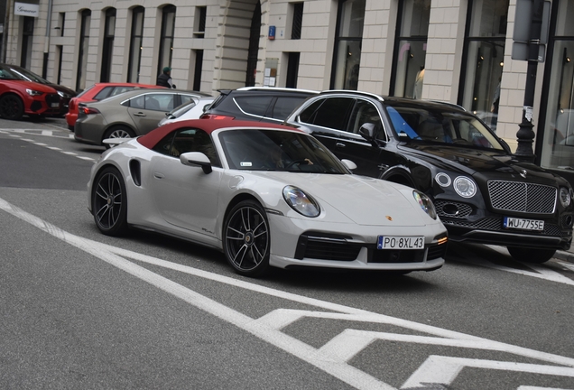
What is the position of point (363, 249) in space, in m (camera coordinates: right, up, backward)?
(0.58, -0.42, -7.14)

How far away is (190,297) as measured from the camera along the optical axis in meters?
6.59

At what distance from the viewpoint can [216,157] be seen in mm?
8133

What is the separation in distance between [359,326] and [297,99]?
8.51 m

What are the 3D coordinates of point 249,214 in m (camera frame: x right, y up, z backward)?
(-0.30, -0.16, -7.49)

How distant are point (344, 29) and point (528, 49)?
1290 cm

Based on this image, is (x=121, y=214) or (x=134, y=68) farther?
(x=134, y=68)

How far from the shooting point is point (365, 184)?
8016 millimetres

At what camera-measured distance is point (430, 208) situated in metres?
8.02

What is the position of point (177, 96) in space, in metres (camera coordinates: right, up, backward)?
(-2.40, 2.16, -20.45)

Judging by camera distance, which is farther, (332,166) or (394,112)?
(394,112)

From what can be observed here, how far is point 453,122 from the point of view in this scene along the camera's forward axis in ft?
36.6

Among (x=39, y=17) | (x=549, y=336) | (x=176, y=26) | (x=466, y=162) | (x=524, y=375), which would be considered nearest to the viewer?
(x=524, y=375)

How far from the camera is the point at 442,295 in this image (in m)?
7.50

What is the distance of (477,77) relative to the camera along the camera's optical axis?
2058 cm

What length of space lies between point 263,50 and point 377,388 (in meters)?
23.9

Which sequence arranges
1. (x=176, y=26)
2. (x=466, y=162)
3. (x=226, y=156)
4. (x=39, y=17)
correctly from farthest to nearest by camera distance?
(x=39, y=17)
(x=176, y=26)
(x=466, y=162)
(x=226, y=156)

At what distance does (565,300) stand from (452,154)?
2408mm

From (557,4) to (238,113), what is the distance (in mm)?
7654

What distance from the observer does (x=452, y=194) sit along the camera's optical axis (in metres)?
9.30

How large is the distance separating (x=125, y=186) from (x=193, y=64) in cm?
2426

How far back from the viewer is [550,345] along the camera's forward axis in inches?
239

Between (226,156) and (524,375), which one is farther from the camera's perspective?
(226,156)
